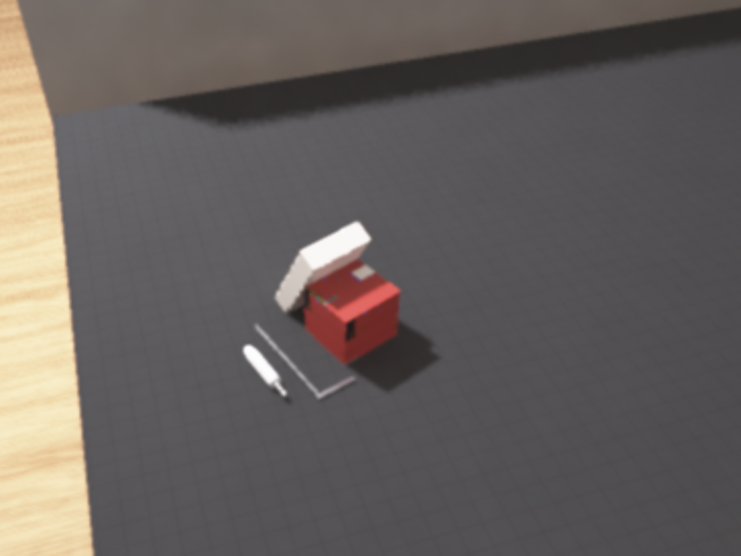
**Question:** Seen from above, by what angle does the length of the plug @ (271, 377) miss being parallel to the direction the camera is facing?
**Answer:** About 38°.

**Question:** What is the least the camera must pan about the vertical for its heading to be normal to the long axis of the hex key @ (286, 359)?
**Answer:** About 53°.

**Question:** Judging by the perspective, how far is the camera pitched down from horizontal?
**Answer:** About 41°.

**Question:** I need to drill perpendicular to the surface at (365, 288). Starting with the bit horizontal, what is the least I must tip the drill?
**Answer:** About 90°.

